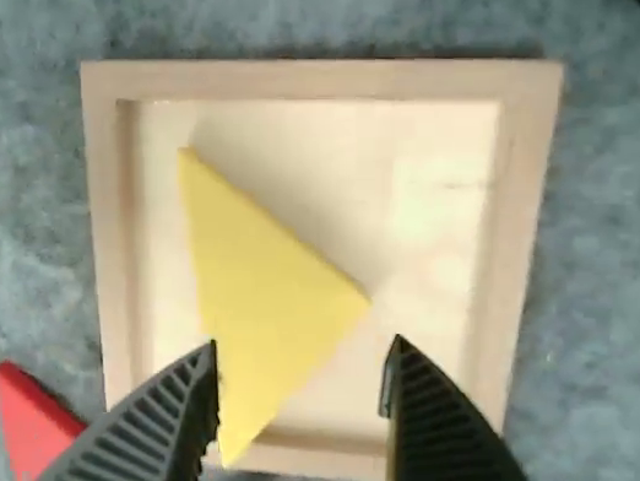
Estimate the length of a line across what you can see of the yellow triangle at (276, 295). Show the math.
Real size ≈ 4.5 cm
Edges: (198, 308), (357, 283)
Size in the image = √((357 − 198)² + (308 − 283)²) = 161 px
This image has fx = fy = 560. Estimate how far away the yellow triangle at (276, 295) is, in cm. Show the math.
Distance from the camera = focal length × real size ÷ size in the image = 560 × 4.5 ÷ 161 = 15.7 cm
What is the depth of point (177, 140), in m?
0.15
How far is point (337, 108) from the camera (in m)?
0.14
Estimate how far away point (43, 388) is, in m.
0.18
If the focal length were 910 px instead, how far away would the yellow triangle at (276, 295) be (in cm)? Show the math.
Distance from the camera = focal length × real size ÷ size in the image = 910 × 4.5 ÷ 161 = 25.4 cm
